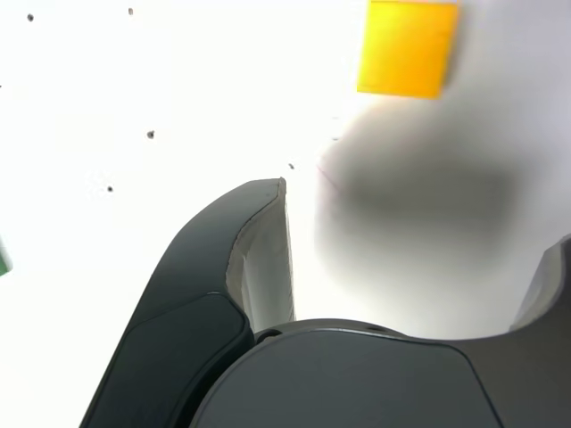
Can you estimate how far the yellow cube near (408,47) is from pixel (53,75)?
0.236 metres
Say the depth of pixel (380,125).
0.211 metres
Distance of pixel (32,45) from the lens?
0.239 metres
pixel (53,75) or the yellow cube near (408,47) nearer to camera
the yellow cube near (408,47)
